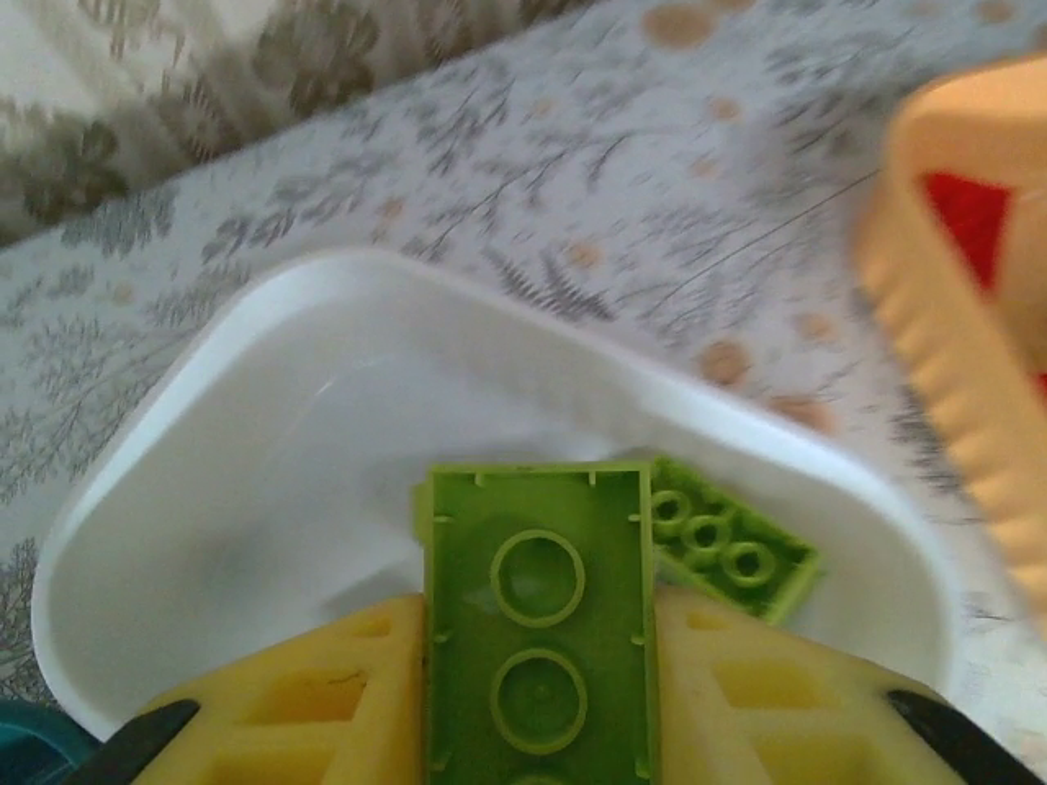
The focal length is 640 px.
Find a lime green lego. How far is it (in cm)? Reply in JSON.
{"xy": [540, 571], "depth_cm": 8.5}
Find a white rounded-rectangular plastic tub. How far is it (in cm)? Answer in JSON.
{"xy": [241, 515], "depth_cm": 24.4}
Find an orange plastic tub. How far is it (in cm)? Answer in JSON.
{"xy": [918, 236], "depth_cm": 21.8}
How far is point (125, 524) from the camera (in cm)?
20.0
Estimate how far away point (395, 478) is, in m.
0.25
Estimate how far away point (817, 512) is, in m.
0.21
